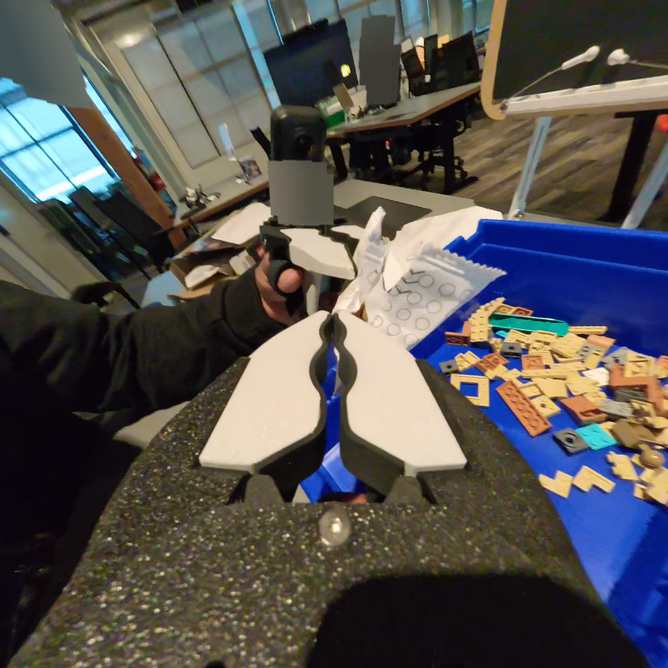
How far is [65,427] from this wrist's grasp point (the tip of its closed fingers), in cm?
40.2

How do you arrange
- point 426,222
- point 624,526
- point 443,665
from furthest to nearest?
point 426,222, point 624,526, point 443,665

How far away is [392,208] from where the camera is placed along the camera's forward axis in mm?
662

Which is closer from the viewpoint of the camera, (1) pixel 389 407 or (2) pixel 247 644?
(2) pixel 247 644

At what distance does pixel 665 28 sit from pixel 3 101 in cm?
749.0

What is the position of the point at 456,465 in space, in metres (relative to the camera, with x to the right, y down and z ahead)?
(0.028, 0.030, 0.064)

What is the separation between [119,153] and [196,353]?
304.0cm

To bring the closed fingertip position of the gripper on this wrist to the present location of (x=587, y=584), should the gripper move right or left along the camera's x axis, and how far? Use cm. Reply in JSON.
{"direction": "right", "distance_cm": 4.3}

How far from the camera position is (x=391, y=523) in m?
0.05

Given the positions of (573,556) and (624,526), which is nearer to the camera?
(573,556)

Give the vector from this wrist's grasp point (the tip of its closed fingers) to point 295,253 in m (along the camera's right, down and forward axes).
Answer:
(-0.025, -0.044, 0.043)

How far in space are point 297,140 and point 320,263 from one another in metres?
0.13

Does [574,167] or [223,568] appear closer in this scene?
[223,568]

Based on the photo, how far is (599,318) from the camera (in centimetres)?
24.9

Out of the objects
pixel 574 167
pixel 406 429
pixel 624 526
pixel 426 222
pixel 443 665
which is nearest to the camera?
pixel 443 665

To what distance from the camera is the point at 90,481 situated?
0.35 m

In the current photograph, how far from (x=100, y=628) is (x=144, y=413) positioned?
1.405ft

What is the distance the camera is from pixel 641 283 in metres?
0.21

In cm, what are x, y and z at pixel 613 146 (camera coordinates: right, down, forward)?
(218.1, -146.3, 218.4)

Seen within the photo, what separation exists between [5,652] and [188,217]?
2.05 m

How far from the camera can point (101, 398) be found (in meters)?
0.35

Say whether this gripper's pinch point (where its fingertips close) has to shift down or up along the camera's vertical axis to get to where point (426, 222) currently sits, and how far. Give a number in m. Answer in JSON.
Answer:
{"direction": "up", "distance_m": 0.171}

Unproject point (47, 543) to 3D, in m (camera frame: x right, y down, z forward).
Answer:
(-0.294, 0.216, 0.288)

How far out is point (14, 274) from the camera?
246.0 centimetres

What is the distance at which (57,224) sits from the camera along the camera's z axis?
156.5cm

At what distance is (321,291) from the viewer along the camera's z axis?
0.803ft

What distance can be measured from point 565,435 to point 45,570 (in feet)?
1.59
